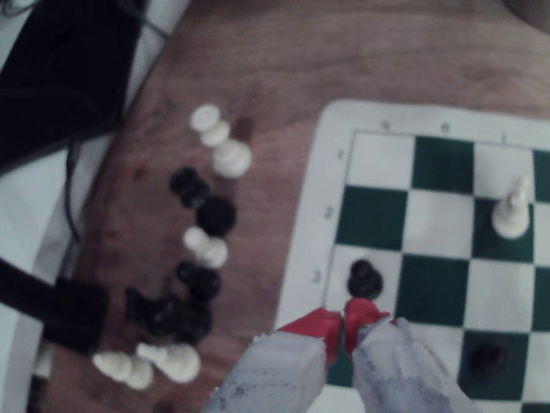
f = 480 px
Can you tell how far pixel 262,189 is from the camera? About 27.7cm.
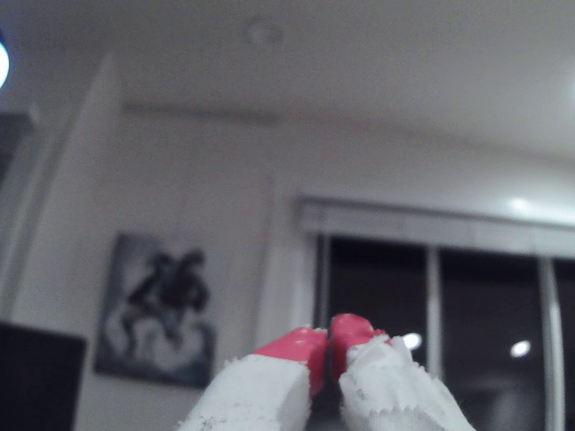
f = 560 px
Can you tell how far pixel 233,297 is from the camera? About 194.3cm.
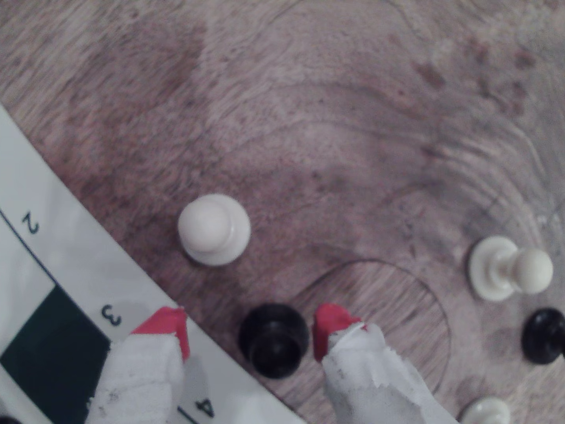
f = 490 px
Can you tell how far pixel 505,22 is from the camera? About 14.3cm.
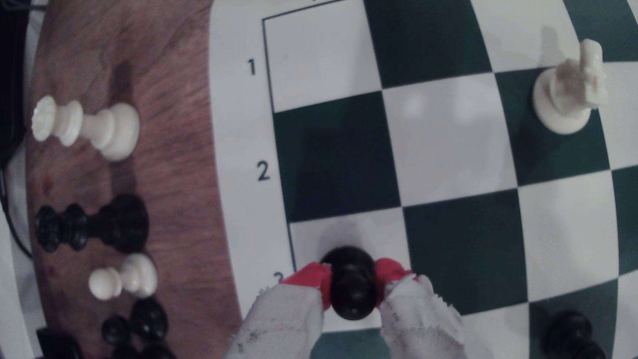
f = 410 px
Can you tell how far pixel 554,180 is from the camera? About 11.2cm.
